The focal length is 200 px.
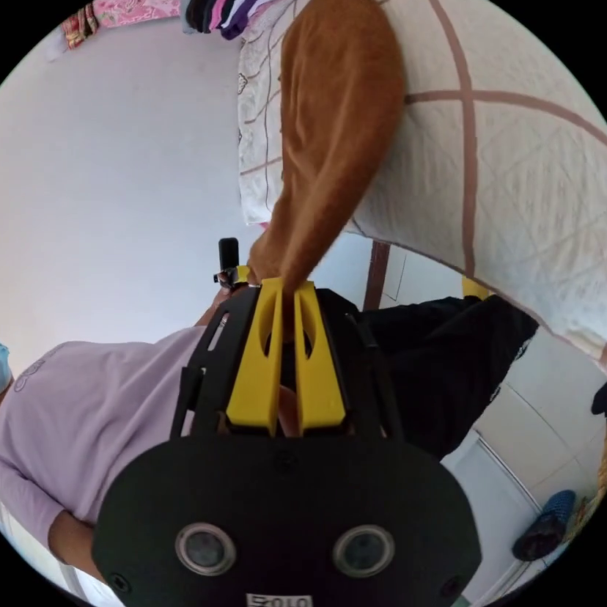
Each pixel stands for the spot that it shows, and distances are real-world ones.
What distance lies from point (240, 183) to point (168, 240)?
0.44 metres

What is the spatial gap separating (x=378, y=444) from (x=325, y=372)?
3.2 centimetres

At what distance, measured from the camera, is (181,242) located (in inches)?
33.11

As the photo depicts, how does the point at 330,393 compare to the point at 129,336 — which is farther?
the point at 129,336

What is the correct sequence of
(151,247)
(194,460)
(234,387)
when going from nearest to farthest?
(194,460), (234,387), (151,247)

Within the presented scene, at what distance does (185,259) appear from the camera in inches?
34.72

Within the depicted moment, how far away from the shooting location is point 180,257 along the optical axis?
2.851ft

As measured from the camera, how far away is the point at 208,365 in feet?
0.23

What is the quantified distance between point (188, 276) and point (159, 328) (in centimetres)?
36.3

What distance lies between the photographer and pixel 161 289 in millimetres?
884

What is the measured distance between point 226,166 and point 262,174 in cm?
23.7

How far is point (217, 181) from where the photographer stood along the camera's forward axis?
0.79 m

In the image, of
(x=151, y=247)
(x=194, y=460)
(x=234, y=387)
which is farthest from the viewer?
(x=151, y=247)

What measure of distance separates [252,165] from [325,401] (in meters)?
0.93

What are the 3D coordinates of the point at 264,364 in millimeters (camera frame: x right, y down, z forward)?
(-14, 23, 73)

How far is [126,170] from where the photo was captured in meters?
0.58

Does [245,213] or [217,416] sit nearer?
[217,416]

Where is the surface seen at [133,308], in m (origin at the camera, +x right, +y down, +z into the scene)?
(-0.896, 0.025, 0.846)

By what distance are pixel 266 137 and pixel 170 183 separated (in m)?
0.48

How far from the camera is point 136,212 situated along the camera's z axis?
0.69m

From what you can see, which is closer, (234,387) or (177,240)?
(234,387)

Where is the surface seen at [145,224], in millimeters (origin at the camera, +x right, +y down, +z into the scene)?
(-727, -374, 729)

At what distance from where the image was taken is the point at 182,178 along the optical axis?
721mm
